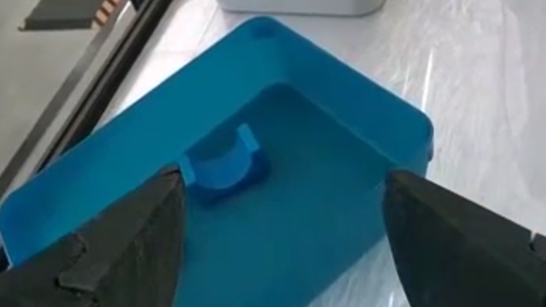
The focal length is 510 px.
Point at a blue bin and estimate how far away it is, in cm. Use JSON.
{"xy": [204, 128], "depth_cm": 43.9}
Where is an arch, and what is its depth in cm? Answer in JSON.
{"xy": [223, 163], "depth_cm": 40.3}
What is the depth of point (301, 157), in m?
0.394
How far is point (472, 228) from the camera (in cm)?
7.7
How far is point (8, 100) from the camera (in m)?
2.144
